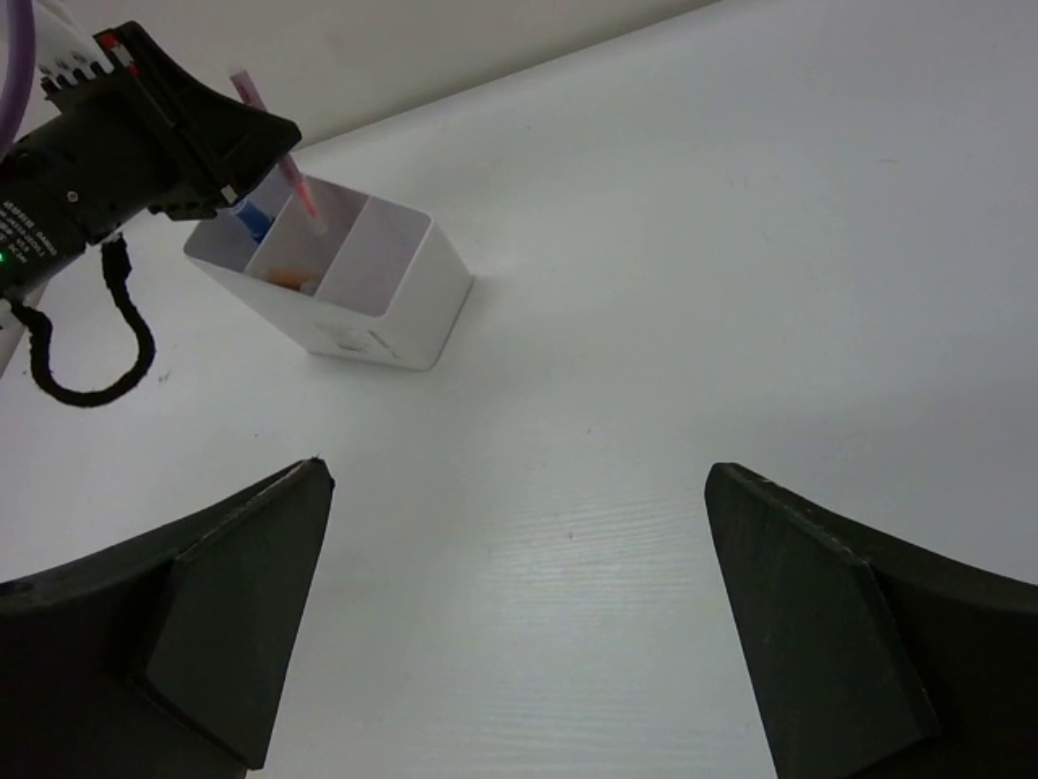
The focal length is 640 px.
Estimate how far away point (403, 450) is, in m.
0.456
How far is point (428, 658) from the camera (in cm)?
37.3
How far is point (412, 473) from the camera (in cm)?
44.3
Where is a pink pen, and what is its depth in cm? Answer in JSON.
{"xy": [295, 179], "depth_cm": 46.4}
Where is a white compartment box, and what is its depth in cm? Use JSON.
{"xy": [390, 310], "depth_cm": 43.1}
